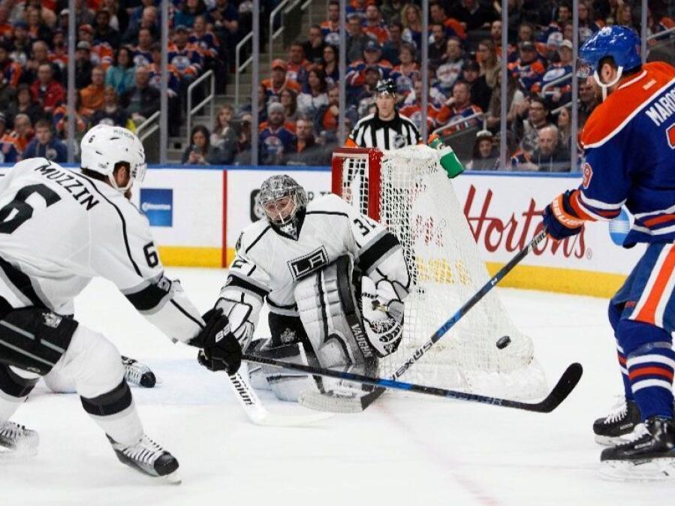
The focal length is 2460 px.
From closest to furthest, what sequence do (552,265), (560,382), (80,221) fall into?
1. (80,221)
2. (560,382)
3. (552,265)

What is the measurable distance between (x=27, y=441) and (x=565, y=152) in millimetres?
8601

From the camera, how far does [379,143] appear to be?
13.3 meters

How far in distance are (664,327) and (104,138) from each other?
159 centimetres

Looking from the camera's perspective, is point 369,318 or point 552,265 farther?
point 552,265

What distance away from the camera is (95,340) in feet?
20.7

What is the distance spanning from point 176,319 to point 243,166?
35.4 feet

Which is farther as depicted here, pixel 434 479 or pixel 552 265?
pixel 552 265

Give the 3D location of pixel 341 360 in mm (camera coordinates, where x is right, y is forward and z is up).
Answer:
(13, 8651, -379)

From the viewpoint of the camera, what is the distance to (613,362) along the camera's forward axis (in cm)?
1027

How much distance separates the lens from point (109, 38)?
1805 centimetres

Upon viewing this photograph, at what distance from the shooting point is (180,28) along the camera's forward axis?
1798cm

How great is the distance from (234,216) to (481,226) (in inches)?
92.2

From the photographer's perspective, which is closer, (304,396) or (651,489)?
(651,489)

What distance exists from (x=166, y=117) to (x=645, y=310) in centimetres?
1114

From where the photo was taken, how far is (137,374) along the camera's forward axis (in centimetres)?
903

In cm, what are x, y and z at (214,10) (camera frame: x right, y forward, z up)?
(-92, 1829, 181)

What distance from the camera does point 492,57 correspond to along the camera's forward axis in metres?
16.4

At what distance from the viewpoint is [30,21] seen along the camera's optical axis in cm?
1852

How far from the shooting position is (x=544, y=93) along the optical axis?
52.3 feet

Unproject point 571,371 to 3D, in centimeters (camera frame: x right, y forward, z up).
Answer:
(74, 780, -37)

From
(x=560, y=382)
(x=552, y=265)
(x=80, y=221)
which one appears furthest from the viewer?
(x=552, y=265)

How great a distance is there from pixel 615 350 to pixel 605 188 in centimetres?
421
